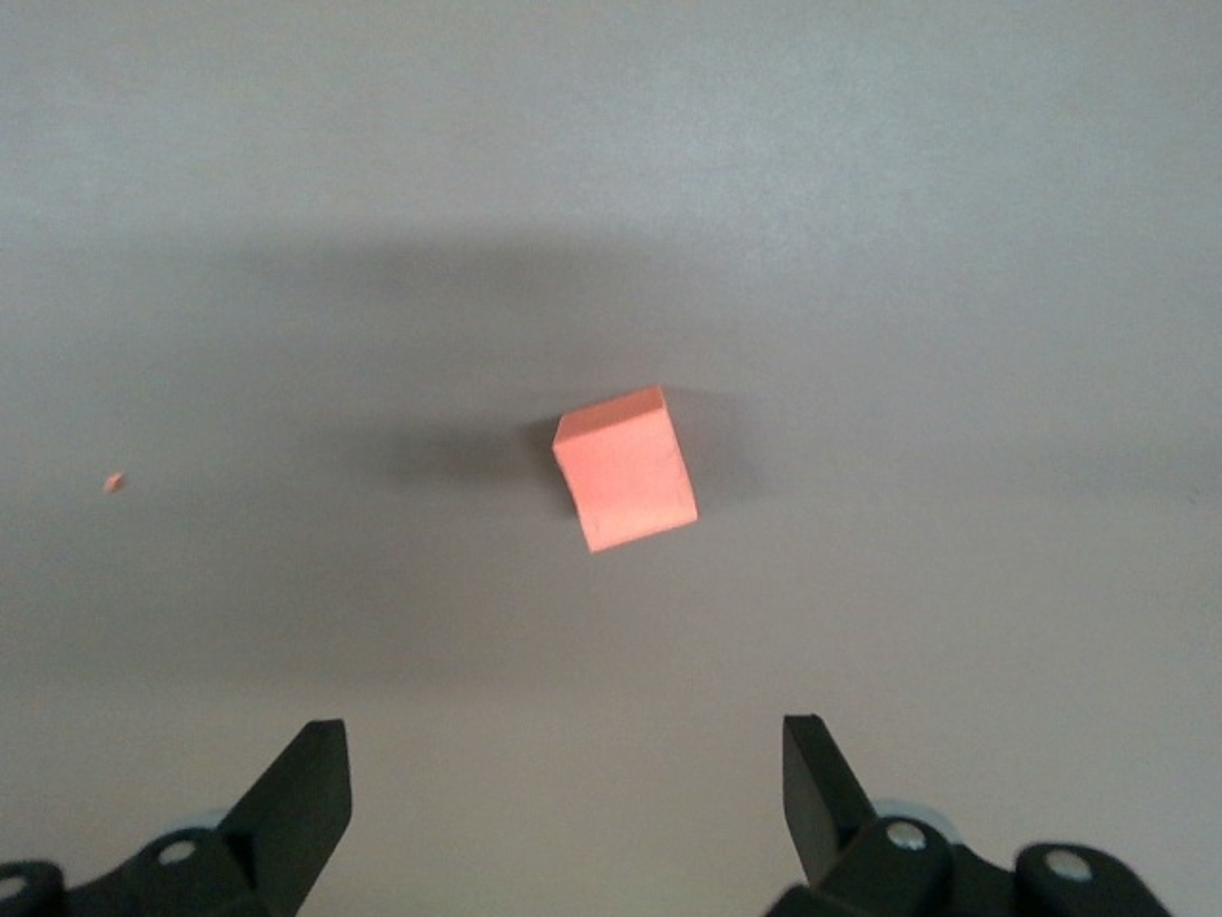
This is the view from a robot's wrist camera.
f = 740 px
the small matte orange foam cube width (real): 2 inches
